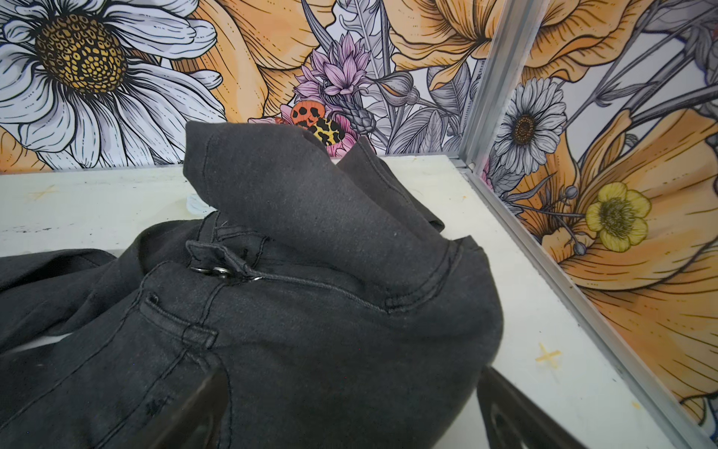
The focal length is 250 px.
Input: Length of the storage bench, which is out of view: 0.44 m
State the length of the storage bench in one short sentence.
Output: The storage bench is 0.44 m long.
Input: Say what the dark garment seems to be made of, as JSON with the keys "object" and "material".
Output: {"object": "dark garment", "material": "denim or a similar woven fabric"}
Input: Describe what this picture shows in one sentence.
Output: A dark grey garment with visible stitching lies crumpled on a white surface, in front of panels printed with large flowers in orange, white and purple.
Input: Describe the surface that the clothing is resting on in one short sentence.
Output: It is resting on a flat, off-white surface with a few yellowish marks.
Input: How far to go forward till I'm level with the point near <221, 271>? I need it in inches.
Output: approx. 3.9 in
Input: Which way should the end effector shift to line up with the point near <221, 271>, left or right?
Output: left
